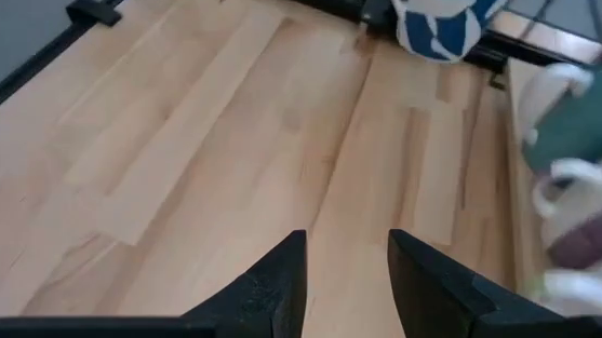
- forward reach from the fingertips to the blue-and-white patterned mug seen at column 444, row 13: 19 centimeters
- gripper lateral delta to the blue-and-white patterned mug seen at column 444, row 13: 8 centimeters right
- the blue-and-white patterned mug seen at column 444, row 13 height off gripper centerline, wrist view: 8 centimeters up
